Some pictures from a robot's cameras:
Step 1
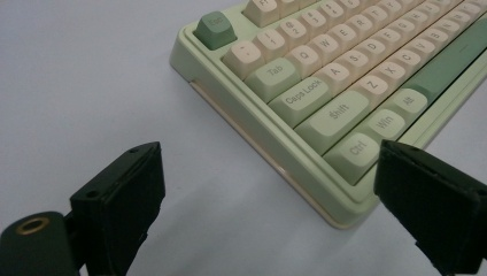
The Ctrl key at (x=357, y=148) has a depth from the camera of 4 inches.
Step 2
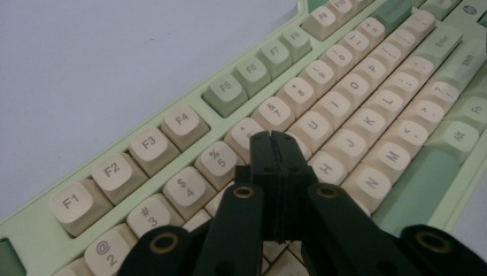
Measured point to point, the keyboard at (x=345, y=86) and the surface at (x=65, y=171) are 7 inches apart.
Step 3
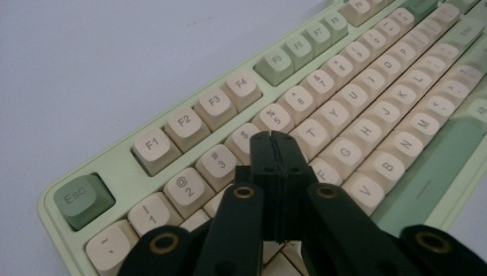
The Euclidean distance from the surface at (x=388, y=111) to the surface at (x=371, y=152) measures 1 inch.
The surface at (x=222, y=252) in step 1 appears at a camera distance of 4 inches.
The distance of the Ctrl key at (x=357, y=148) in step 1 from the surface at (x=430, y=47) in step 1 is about 4 inches.
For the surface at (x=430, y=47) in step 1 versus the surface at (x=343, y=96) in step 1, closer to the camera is the surface at (x=343, y=96) in step 1.
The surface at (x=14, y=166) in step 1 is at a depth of 5 inches.
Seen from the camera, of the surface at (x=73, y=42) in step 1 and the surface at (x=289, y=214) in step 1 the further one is the surface at (x=73, y=42) in step 1.
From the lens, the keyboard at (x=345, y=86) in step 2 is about 5 inches away.
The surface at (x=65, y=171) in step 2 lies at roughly 6 inches from the camera.
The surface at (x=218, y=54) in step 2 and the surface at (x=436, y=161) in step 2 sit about 6 inches from each other.
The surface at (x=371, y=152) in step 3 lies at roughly 5 inches from the camera.
